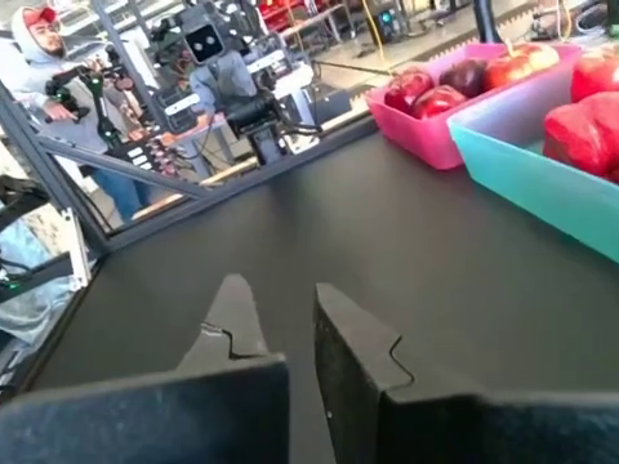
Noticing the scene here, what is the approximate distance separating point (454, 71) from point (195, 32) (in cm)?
32.3

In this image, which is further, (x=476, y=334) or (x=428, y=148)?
(x=428, y=148)

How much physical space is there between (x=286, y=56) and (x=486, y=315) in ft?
1.33

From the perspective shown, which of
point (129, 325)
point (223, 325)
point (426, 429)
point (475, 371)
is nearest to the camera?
point (426, 429)

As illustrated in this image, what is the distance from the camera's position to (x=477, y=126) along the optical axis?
1.465 feet

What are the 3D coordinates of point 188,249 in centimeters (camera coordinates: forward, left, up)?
(54.5, 16.1, -2.3)

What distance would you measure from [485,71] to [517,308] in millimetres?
336

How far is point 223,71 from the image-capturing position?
0.51m

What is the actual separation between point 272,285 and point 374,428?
13.47 inches

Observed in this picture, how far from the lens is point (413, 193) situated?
1.462 ft

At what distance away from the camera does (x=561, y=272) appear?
0.29 m

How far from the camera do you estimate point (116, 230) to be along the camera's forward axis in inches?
27.72

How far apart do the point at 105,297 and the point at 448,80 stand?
0.52 metres

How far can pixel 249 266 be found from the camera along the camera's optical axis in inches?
17.64

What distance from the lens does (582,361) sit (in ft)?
0.77

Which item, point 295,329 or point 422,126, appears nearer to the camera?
point 295,329

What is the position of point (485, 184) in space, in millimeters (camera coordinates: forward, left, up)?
(412, -165, 44)

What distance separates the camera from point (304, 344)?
0.32m

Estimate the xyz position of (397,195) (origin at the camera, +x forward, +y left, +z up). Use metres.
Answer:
(0.455, -0.092, 0.039)

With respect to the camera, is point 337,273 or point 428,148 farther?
point 428,148

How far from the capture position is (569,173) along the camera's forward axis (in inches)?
11.14

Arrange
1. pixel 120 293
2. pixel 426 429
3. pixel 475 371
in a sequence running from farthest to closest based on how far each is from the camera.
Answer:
pixel 120 293, pixel 475 371, pixel 426 429

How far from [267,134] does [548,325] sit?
19.11 inches
